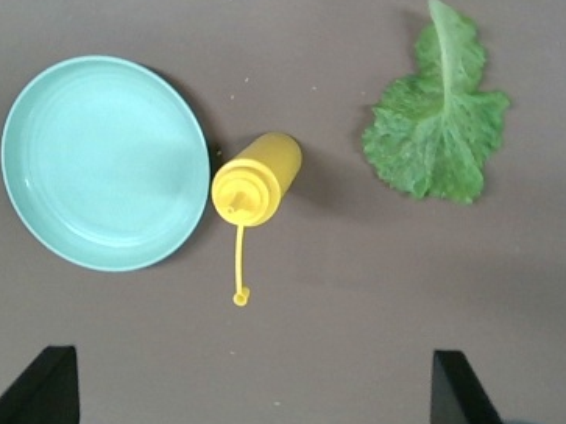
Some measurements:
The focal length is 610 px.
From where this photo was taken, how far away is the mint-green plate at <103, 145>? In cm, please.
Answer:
It's 56.1 centimeters away.
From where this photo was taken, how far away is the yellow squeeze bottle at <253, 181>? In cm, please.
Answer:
It's 39.6 centimeters away.
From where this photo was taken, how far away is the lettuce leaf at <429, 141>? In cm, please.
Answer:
It's 51.2 centimeters away.
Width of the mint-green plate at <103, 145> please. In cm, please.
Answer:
Somewhere near 19.6 centimeters.
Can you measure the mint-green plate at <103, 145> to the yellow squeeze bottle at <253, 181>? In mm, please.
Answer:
225 millimeters
